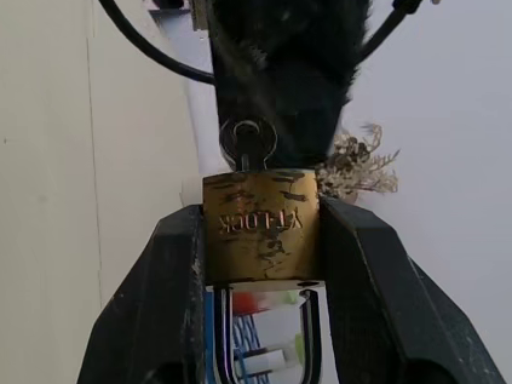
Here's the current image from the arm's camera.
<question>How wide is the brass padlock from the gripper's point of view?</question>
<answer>~0.9 inches.</answer>
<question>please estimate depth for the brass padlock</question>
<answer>~3.6 inches.</answer>
